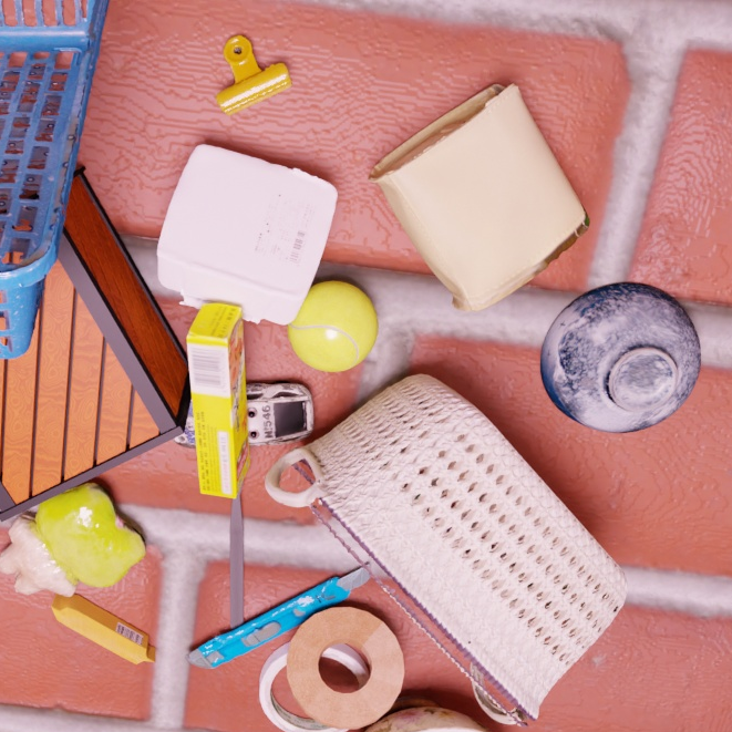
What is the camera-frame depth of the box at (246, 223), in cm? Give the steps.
Opposite edges: (166, 214), (321, 258)
True span parallel to the image plane ~ 11.4 cm
Span in the image = sqrt((321 - 166)**2 + (258 - 214)**2) = 161 px
Focal length ~ 1020 px
Depth = focal length * true span / span in the image = 1020 * 11.4 / 161 = 72.2 cm
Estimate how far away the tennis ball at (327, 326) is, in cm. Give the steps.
Opposite edges: (332, 280), (332, 373)
True span parallel to the image plane ~ 6.7 cm
Span in the image = 373 - 280 = 93 px
Depth = focal length * true span / span in the image = 1020 * 6.7 / 93 = 73.5 cm
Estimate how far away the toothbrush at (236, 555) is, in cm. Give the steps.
Opposite edges: (238, 485), (238, 626)
True span parallel to the image plane ~ 11.4 cm
Span in the image = 626 - 485 = 141 px
Depth = focal length * true span / span in the image = 1020 * 11.4 / 141 = 82.5 cm
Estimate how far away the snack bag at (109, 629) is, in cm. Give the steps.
Opposite edges: (53, 599), (154, 657)
True span parallel to the image plane ~ 9.8 cm
Span in the image = sqrt((154 - 53)**2 + (657 - 599)**2) = 116 px
Depth = focal length * true span / span in the image = 1020 * 9.8 / 116 = 86.2 cm
